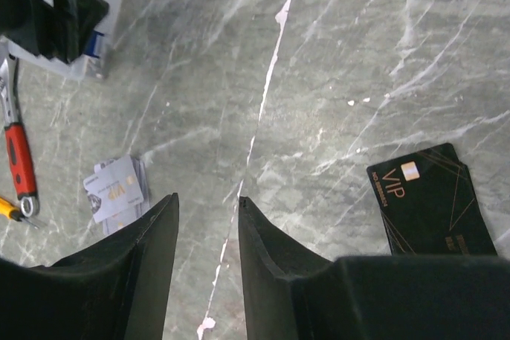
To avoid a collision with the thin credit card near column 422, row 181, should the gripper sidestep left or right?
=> left
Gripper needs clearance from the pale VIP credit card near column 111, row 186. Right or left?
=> right
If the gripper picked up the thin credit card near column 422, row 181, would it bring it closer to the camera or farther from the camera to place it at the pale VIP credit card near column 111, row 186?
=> farther
